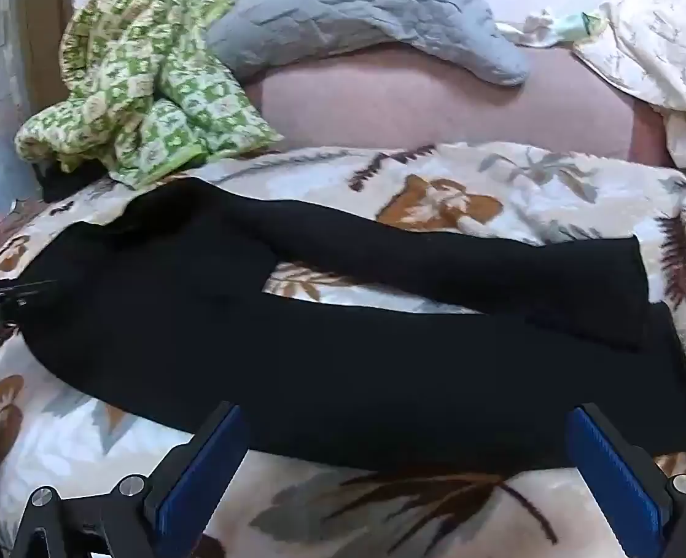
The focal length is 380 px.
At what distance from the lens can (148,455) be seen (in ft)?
0.62

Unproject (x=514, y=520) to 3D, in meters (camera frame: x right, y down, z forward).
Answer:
(0.074, 0.111, 0.134)

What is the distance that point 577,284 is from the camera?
0.21 m

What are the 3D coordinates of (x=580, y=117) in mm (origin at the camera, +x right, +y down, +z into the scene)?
(337, -245, 439)

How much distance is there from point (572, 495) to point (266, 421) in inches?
6.41

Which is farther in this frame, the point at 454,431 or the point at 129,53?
the point at 129,53

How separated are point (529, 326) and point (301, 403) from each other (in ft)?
0.49

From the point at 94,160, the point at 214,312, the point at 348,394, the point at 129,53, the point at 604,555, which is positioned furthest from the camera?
the point at 94,160

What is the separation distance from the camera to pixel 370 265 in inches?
11.22

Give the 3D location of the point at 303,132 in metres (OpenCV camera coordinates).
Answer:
(-0.075, -0.250, 0.615)

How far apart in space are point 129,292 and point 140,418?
0.455ft

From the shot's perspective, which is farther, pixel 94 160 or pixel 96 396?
pixel 94 160

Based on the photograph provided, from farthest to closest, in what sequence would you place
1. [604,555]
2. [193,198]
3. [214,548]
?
1. [193,198]
2. [214,548]
3. [604,555]

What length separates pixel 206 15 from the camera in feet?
2.03

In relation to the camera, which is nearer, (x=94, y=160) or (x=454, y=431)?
(x=454, y=431)

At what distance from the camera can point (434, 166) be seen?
447mm

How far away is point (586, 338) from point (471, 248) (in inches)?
4.01

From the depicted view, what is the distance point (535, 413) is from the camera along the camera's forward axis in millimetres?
166

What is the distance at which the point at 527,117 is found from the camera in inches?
18.52

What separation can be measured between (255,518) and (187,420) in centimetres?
7.3

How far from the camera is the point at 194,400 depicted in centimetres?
20.9

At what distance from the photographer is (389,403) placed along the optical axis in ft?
0.63

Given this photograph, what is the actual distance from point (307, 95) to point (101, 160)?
18.03 inches
